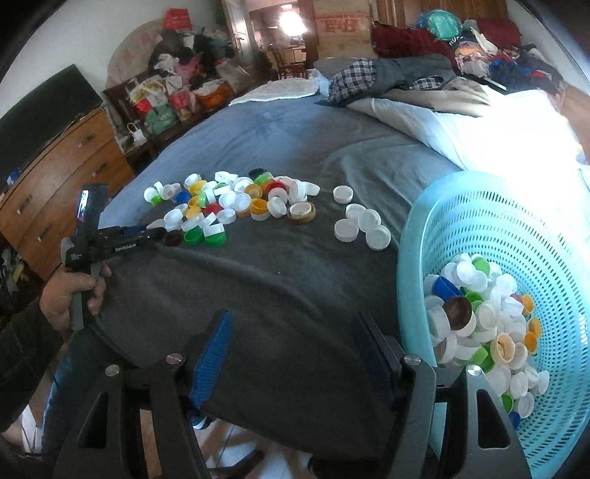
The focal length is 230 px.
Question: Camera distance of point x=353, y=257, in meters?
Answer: Around 0.270 m.

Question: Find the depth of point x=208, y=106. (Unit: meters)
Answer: Around 1.351 m.

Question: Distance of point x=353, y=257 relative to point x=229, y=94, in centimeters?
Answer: Around 184.4 cm.

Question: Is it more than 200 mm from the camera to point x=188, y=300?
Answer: Yep.

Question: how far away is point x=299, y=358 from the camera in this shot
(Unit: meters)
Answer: Around 0.199 m.

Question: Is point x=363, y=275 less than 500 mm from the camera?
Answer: Yep.

